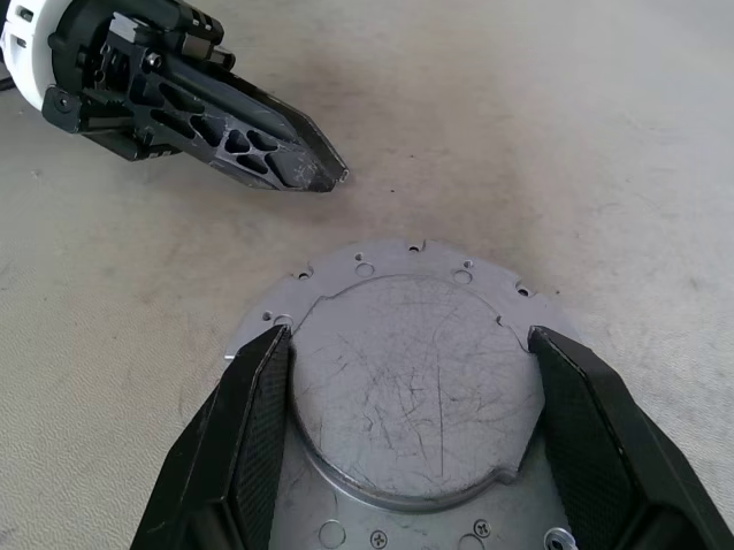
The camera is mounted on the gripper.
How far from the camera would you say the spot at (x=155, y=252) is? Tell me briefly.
In camera coordinates, the spot at (x=155, y=252) has a depth of 171 millimeters.
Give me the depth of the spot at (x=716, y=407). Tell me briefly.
The spot at (x=716, y=407) has a depth from the camera of 133 millimeters.
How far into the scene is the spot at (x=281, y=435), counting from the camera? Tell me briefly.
Looking through the camera, the spot at (x=281, y=435) is about 92 millimeters away.
